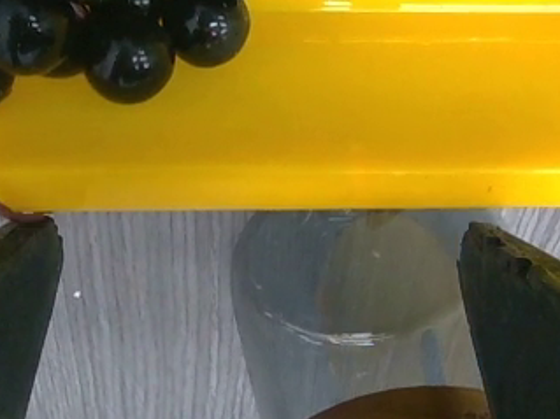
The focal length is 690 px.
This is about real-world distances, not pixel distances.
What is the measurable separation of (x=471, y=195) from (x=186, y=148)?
0.056m

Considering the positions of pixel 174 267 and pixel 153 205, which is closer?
pixel 153 205

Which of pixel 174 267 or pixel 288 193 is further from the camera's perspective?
pixel 174 267

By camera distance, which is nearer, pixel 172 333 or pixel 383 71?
pixel 383 71

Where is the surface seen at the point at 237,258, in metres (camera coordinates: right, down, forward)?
(-0.014, 0.016, 0.224)

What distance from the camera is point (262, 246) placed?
0.221 metres

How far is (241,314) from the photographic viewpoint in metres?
0.239

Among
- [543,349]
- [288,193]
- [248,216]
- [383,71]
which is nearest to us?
[543,349]

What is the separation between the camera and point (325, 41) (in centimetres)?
16.0

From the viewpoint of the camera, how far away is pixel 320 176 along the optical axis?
129 mm

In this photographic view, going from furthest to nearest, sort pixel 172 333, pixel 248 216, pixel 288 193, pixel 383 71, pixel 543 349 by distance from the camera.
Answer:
pixel 172 333 → pixel 248 216 → pixel 383 71 → pixel 288 193 → pixel 543 349

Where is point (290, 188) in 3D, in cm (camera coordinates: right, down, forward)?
(0.2, -0.4, 13.1)

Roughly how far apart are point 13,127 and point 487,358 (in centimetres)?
10.1

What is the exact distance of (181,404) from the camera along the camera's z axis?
28.0 centimetres

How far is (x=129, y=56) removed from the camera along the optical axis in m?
0.129

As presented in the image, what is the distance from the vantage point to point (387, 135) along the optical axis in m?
0.135

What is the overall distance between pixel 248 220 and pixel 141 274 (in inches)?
1.67

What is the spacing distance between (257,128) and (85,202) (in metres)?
0.036

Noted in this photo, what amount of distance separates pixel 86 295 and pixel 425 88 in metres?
0.144

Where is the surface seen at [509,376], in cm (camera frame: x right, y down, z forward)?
(4.0, 2.9, 12.3)

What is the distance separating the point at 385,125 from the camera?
0.452ft

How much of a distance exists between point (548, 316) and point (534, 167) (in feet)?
0.117

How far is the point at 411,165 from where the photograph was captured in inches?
5.10
